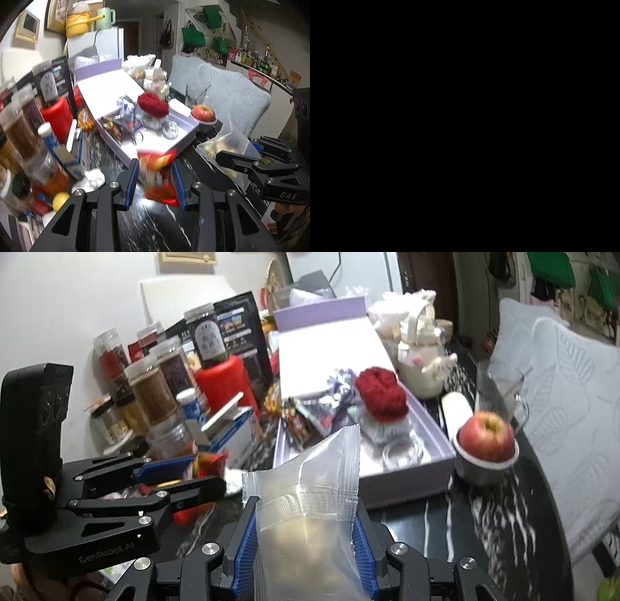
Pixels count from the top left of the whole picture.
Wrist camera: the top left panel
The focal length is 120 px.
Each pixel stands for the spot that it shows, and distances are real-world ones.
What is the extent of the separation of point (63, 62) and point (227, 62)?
190.8cm

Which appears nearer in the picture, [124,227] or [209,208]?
[209,208]

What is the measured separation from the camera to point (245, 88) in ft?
1.386

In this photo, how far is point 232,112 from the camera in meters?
0.480

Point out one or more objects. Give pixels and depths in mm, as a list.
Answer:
- dark marbled bench (155, 228): 168 mm

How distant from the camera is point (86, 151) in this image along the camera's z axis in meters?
0.264

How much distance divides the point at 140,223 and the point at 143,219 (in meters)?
0.011

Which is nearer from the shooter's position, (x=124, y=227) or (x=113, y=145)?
(x=124, y=227)

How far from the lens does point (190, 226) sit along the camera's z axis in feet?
0.552

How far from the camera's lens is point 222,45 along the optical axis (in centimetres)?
164.2

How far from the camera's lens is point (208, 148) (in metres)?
0.122

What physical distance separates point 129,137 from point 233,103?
501mm

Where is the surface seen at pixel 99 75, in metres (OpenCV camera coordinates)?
(-0.229, -0.234, 0.422)

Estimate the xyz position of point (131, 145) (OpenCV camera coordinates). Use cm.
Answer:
(-6.4, 4.0, 32.8)

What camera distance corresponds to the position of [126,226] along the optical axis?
0.167 meters

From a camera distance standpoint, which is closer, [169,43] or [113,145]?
[113,145]

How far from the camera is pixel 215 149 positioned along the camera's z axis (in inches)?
4.72

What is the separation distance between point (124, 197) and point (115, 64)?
0.537 metres
